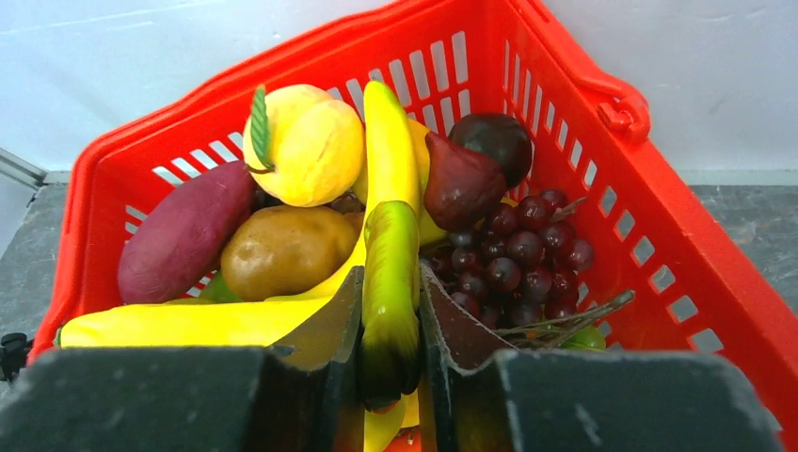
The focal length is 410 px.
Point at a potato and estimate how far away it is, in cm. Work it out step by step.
Position in the image: (173, 249)
Endpoints: (157, 206), (215, 264)
Size in the image = √((215 - 157)² + (264 - 206)²) = 82 px
Physical size ≈ 4.8 cm
Distance from the camera = focal length × physical size / size in the image = 410 × 4.8 / 82 = 24.0 cm
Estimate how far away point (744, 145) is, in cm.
38.0
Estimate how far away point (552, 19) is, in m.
0.222
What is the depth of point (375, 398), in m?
0.100
